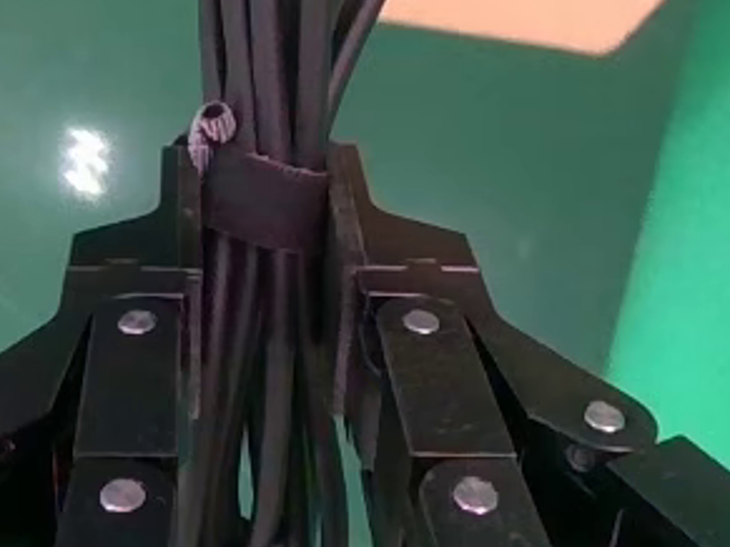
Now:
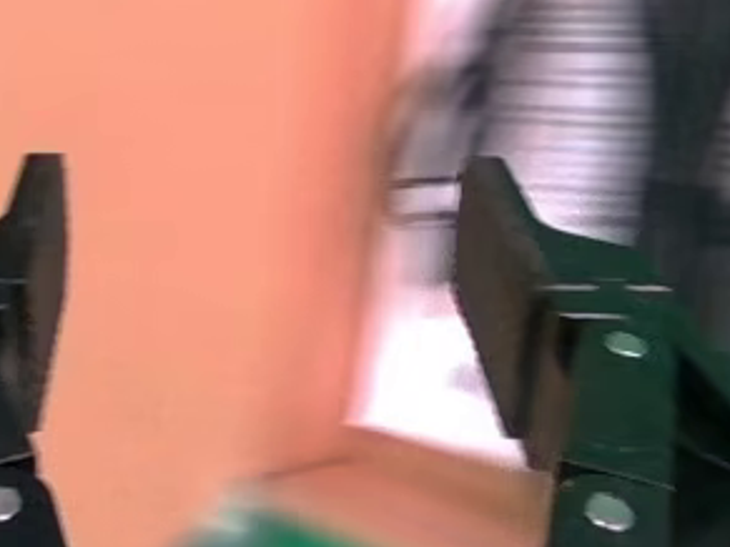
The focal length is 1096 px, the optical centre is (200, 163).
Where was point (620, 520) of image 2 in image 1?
on the gripper
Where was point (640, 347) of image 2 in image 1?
on the gripper
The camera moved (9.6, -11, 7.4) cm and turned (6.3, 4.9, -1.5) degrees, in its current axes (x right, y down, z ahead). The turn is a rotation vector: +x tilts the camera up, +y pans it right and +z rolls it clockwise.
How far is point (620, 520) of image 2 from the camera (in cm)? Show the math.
In image 1: it moves with the camera, so can't triangulate
Depth ~ 9.3 cm
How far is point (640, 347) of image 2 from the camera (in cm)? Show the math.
In image 1: it moves with the camera, so can't triangulate
Depth ~ 11.8 cm
